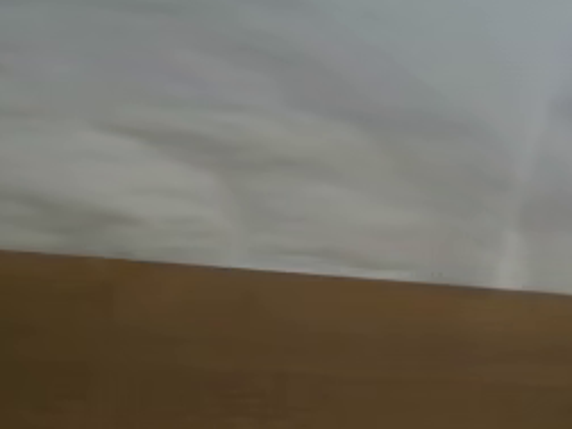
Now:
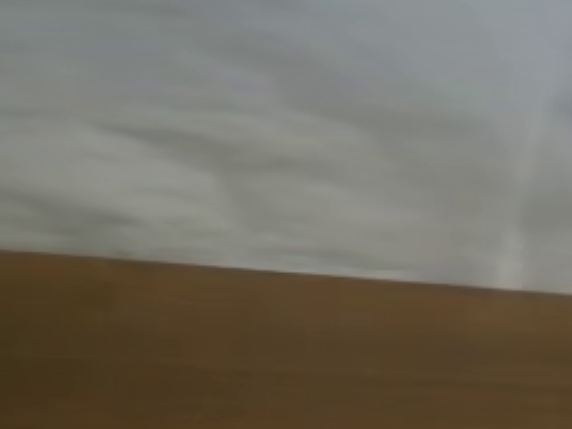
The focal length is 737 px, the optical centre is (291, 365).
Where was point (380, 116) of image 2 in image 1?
[379, 117]
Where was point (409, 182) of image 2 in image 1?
[408, 182]
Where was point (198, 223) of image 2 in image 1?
[197, 223]
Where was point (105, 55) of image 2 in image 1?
[104, 55]
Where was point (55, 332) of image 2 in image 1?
[54, 332]
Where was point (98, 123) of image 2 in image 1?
[98, 123]
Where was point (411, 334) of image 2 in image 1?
[411, 334]
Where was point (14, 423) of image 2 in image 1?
[14, 423]
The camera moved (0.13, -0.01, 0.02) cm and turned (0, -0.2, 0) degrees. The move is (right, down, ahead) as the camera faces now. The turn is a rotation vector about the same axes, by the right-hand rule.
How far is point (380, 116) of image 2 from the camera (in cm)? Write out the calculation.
Same point in image 1: (379, 117)
Lens distortion: small
Corrected for the turn = (379, 117) rotated by (0, 0.2, 0) degrees = (382, 117)
Disparity in x = 382 - 380 = 2 px, too small to triangulate
Estimated depth ~ 58.4 cm
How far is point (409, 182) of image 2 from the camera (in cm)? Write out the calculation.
Same point in image 1: (408, 182)
Lens distortion: small
Corrected for the turn = (408, 182) rotated by (0, 0.2, 0) degrees = (411, 182)
Disparity in x = 411 - 409 = 2 px, too small to triangulate
Estimated depth ~ 61.3 cm
